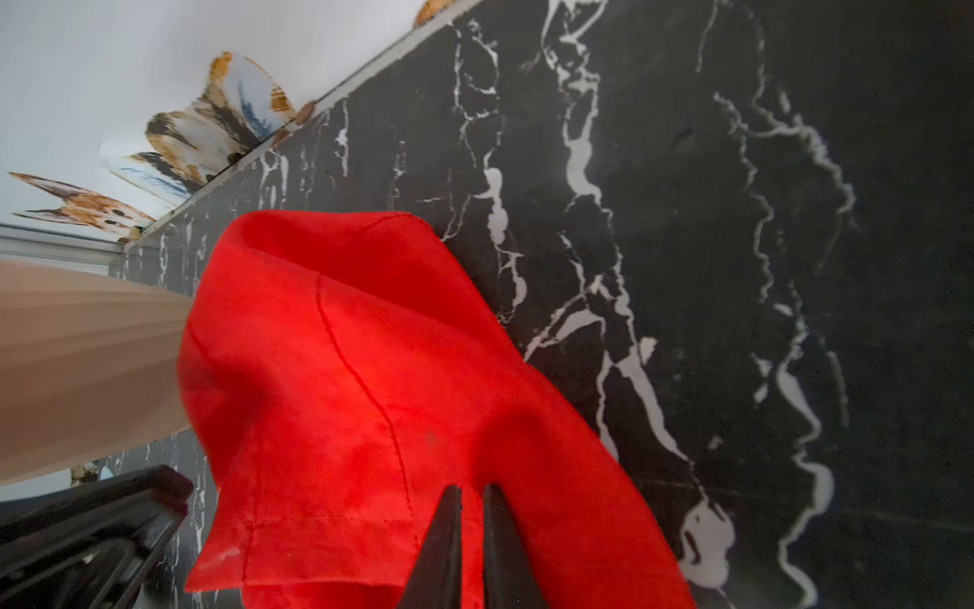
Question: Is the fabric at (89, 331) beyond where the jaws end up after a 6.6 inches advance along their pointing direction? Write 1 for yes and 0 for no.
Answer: 0

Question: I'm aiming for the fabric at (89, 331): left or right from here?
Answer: That's left.

